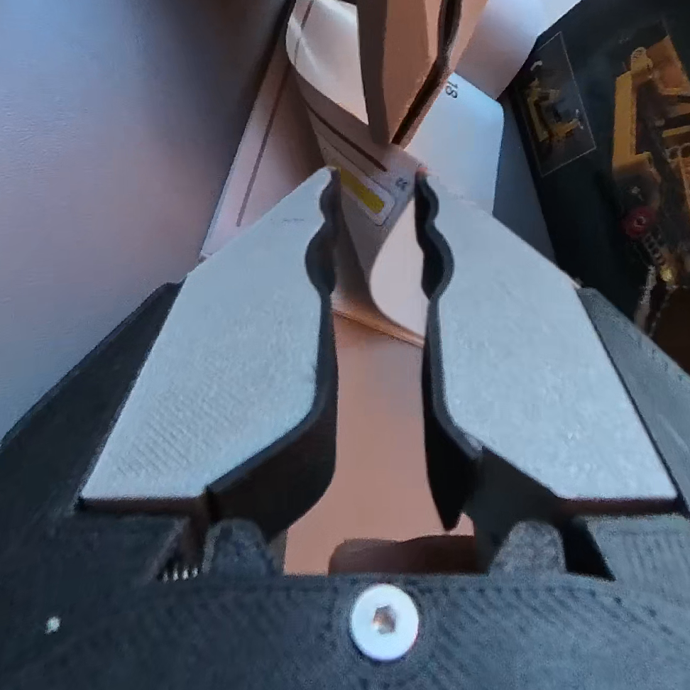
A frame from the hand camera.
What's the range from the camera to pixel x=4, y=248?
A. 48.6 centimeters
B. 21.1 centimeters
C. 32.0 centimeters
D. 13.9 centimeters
D
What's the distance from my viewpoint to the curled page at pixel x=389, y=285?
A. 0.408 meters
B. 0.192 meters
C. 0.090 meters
B
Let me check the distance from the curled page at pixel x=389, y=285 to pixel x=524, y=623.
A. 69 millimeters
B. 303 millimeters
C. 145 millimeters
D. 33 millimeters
C
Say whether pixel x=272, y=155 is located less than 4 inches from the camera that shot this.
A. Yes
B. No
B
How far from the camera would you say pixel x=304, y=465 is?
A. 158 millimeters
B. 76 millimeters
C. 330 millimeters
B
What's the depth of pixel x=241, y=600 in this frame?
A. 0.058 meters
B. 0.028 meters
A
